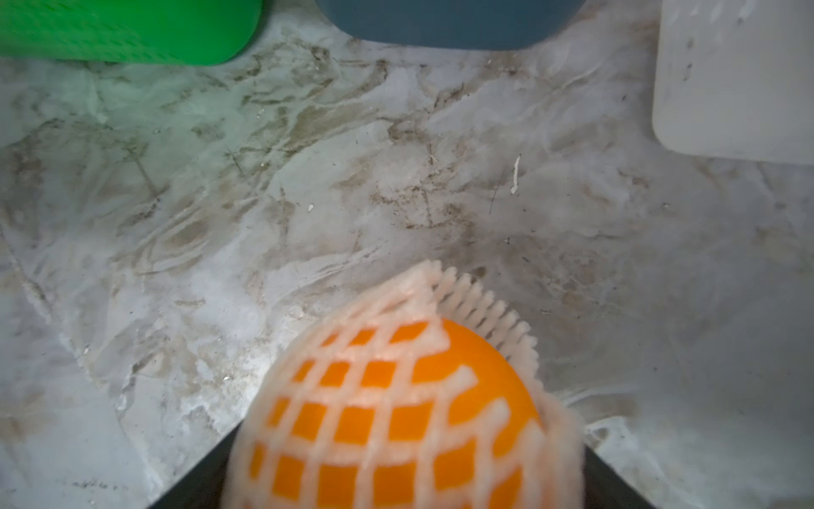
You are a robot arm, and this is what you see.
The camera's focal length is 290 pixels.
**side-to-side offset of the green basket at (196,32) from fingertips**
3.9 inches left

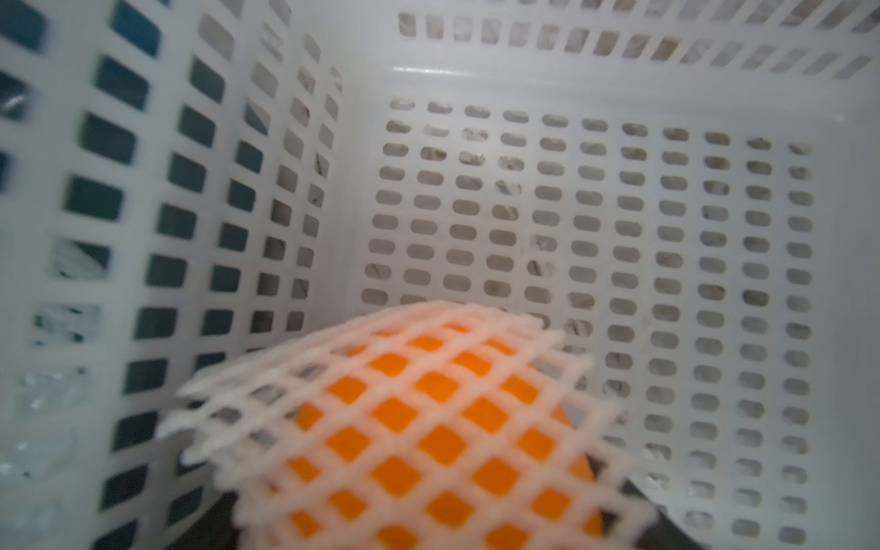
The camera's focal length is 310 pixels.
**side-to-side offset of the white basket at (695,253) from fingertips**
3.9 inches right

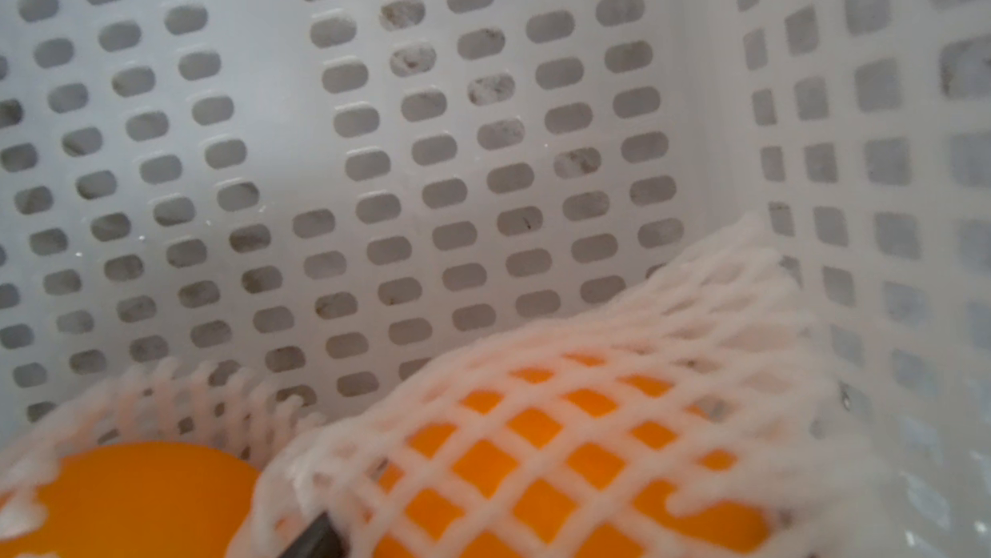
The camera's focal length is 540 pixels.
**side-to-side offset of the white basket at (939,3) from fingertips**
1.8 inches right

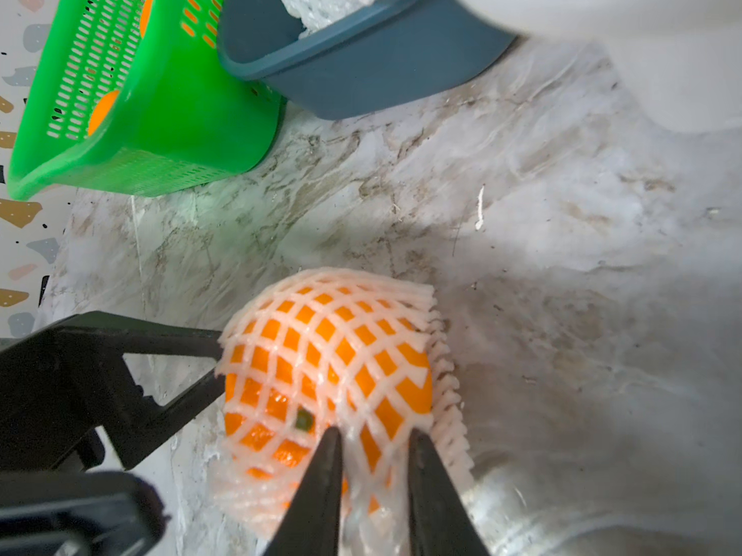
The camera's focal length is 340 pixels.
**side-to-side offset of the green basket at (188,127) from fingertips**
4.3 inches left

